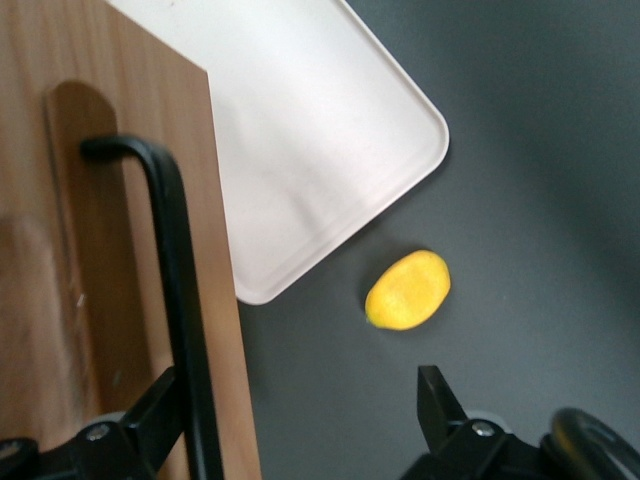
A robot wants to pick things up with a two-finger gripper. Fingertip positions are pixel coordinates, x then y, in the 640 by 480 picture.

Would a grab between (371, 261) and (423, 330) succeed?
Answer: Yes

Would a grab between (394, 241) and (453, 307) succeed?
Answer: Yes

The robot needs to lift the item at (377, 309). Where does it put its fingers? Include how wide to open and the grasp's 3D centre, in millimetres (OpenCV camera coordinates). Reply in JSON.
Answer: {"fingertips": [[380, 258], [436, 317]], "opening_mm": 74, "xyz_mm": [77, 43, 352]}

